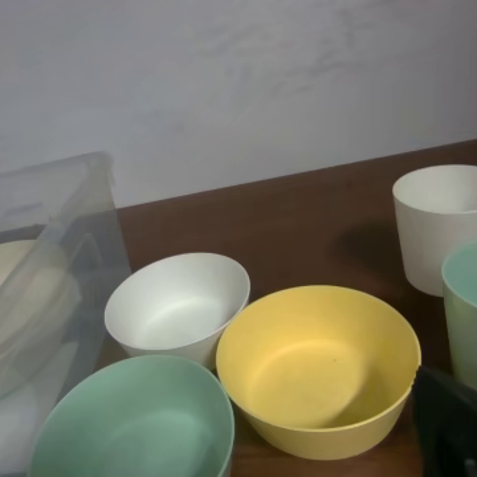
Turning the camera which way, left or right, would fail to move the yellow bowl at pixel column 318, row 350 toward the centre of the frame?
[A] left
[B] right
[A]
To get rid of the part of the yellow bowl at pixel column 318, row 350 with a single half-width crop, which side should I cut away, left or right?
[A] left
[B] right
[B]
